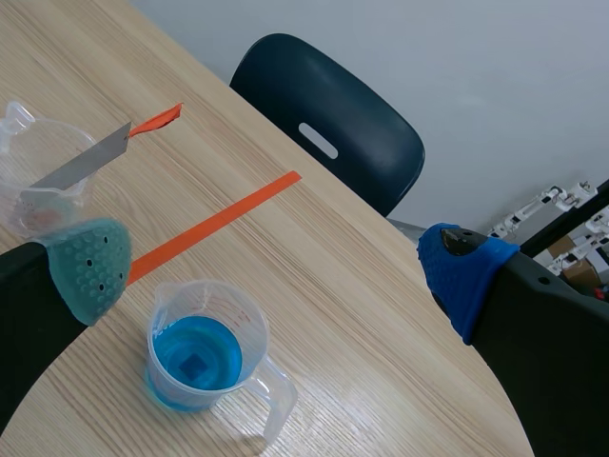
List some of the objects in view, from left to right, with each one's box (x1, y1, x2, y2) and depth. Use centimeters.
1. clear plastic measuring cup: [0, 102, 95, 237]; 35.0 cm
2. gray strip: [30, 122, 131, 190]; 32.5 cm
3. orange tape strip: [128, 171, 301, 286]; 41.6 cm
4. orange tape strip: [129, 103, 183, 138]; 30.4 cm
5. clear plastic measuring cup: [147, 280, 297, 444]; 32.5 cm
6. dark blue chair: [230, 34, 424, 216]; 77.4 cm
7. cardboard box: [548, 236, 601, 288]; 183.1 cm

